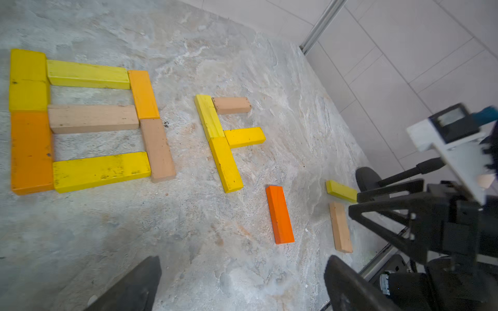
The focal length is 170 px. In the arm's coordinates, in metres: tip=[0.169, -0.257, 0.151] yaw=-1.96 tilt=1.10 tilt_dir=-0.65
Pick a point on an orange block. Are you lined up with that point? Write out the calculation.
Orange block: at (279, 213)
Where the gripper would land if lowered vertically: (185, 272)
Gap right in the image ≈ 0.136 m
Gap up in the image ≈ 0.080 m
Image right, in the arm's axes = (cos(yaw), sin(yaw)) = (cos(-1.96), sin(-1.96)) = (-0.379, -0.925)
Image up, in the arm's axes = (-sin(yaw), cos(yaw)) = (0.925, -0.379)
Move = gap right × image right + gap up × image up = 0.136 × (-0.379, -0.925) + 0.080 × (0.925, -0.379) = (0.022, -0.156) m
Goal = tip + move = (0.169, -0.257) + (0.022, -0.156) = (0.191, -0.413) m
Length of the move = √(0.022² + (-0.156)²) = 0.158 m
Lined up (within 0.02 m)? 0.158 ≥ 0.02, so no
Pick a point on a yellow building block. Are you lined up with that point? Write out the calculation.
Yellow building block: at (241, 137)
Where the gripper would land if lowered vertically: (185, 272)
Gap right in the image ≈ 0.063 m
Gap up in the image ≈ 0.201 m
Image right, in the arm's axes = (cos(yaw), sin(yaw)) = (cos(-1.96), sin(-1.96)) = (-0.379, -0.925)
Image up, in the arm's axes = (-sin(yaw), cos(yaw)) = (0.925, -0.379)
Move = gap right × image right + gap up × image up = 0.063 × (-0.379, -0.925) + 0.201 × (0.925, -0.379) = (0.162, -0.134) m
Goal = tip + move = (0.169, -0.257) + (0.162, -0.134) = (0.331, -0.391) m
Length of the move = √(0.162² + (-0.134)²) = 0.210 m
Lined up (within 0.02 m)? 0.210 ≥ 0.02, so no
